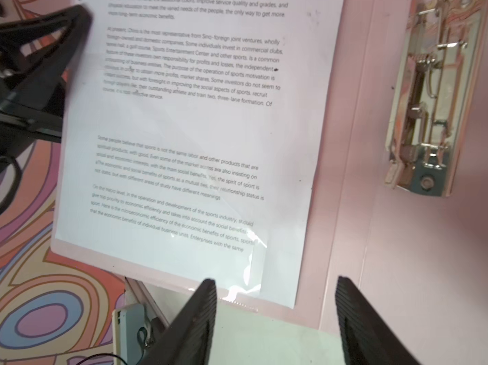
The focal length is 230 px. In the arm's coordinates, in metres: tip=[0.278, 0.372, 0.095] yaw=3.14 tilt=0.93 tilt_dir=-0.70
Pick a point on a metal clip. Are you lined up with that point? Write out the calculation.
Metal clip: at (439, 91)
Where the gripper would land if it went straight down: (352, 251)
Offset right in the picture ≈ 0.050 m
Offset up in the picture ≈ 0.084 m
Picture right, in the arm's axes = (cos(yaw), sin(yaw)) = (cos(3.14), sin(3.14)) = (-1.000, 0.002)
Picture up, in the arm's axes = (-sin(yaw), cos(yaw)) = (-0.002, -1.000)
Move = offset right * picture right + offset up * picture up = 0.050 * (-1.000, 0.002) + 0.084 * (-0.002, -1.000) = (-0.050, -0.084) m
New position = tip + move = (0.278, 0.372) + (-0.050, -0.084) = (0.228, 0.288) m
Distance to move = sqrt((-0.050)^2 + (-0.084)^2) = 0.098 m
Lined up (within 0.02 m)? 0.098 >= 0.02, so no
